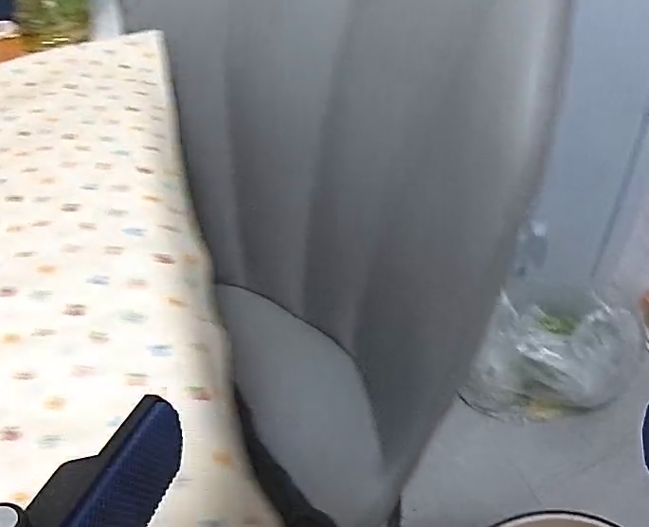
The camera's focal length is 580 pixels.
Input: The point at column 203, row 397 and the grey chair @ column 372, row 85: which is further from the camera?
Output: the grey chair @ column 372, row 85
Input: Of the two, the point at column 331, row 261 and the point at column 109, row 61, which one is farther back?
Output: the point at column 331, row 261
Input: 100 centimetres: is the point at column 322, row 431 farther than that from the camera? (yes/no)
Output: no
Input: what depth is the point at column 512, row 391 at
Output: ~99.1 centimetres
